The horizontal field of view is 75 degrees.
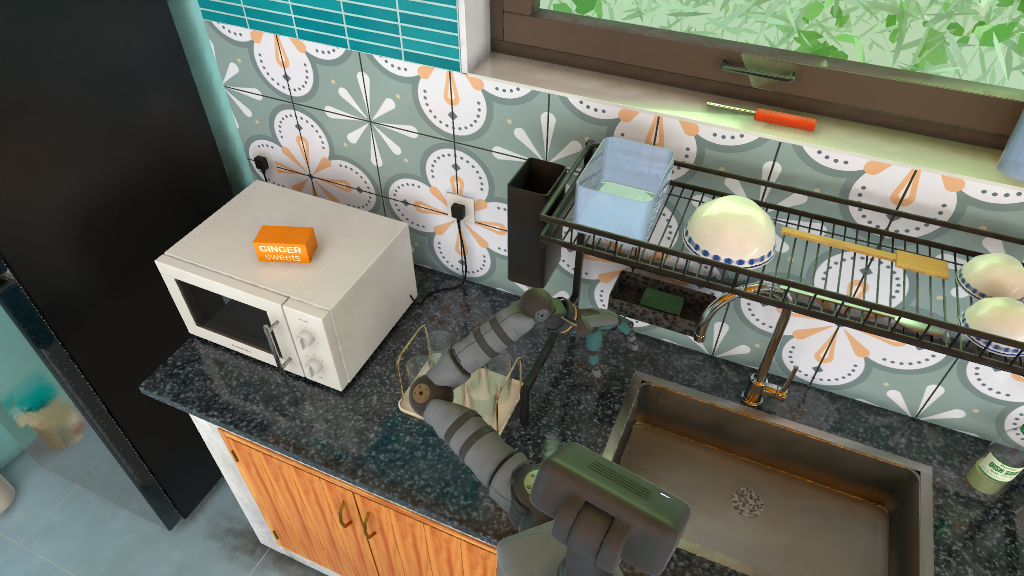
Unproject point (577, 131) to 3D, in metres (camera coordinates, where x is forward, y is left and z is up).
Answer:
(1.517, -0.149, 0.357)

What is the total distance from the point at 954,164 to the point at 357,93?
134.4 centimetres

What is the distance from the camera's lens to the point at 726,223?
1.228 metres

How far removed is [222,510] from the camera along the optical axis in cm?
238.4

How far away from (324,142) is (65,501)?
1692mm

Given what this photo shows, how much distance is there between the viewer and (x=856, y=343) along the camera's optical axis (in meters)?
1.574

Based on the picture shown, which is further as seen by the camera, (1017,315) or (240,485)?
(240,485)

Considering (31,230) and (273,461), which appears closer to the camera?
(31,230)

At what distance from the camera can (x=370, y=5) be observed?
5.018ft

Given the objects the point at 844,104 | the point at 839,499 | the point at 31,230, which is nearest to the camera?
the point at 844,104

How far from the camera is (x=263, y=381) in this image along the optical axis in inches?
67.78

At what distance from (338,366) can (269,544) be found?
1011 millimetres

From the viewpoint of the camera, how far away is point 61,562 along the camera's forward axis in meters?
2.246

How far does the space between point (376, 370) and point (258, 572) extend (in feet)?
3.287

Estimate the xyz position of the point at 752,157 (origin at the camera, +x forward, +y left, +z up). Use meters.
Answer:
(1.384, -0.500, 0.272)

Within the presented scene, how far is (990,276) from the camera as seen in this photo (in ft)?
3.826

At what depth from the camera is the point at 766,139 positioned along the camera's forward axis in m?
1.347

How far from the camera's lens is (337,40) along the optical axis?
5.348 ft

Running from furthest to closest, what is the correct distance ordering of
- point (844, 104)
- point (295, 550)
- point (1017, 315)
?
point (295, 550) → point (844, 104) → point (1017, 315)

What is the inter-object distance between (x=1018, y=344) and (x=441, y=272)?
1.418 m

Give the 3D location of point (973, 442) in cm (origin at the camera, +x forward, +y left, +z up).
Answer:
(159.2, -110.4, -37.0)

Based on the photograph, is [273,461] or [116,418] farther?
[116,418]

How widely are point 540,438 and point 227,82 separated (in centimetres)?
131.8
